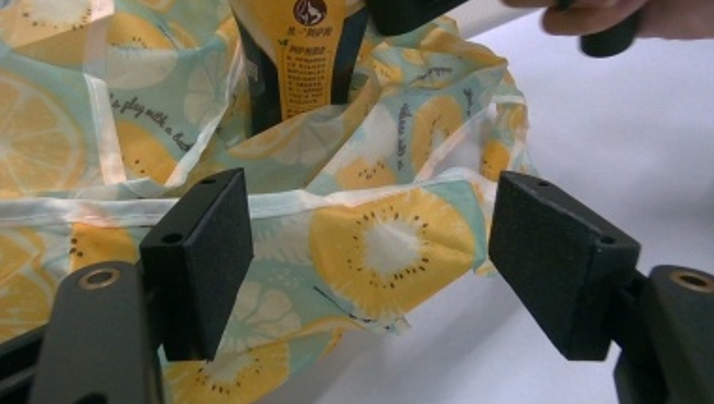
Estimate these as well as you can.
- Find the difference in distance from the camera, the point at [194, 128] versus the point at [29, 203]. No need to be exact. Tell me briefly.
- About 3 inches further away.
- Quick one: depth of the point at [256, 239]? No need to be exact. Tell me briefly.
- 5 inches, roughly.
- Find the distance between the point at [312, 372] and the camera. No need to be exact. Tell me briefly.
- I'd estimate 7 inches.
- Give the 3D distance separating the point at [256, 239] and the point at [434, 49]. No need to be exact. Tell me briefly.
- About 7 inches.
- Determine whether the point at [434, 49] is positioned farther from the camera than the point at [247, 85]. (Y/N)
- Y
- How far away from the viewer does the point at [149, 66] sit? No need to be exact. Tell me briefly.
- The camera is 6 inches from the point at [149, 66].
- Please determine how far apart the point at [149, 66] and the point at [312, 372] are. No need to be exact. Tell me briefly.
- ~6 inches
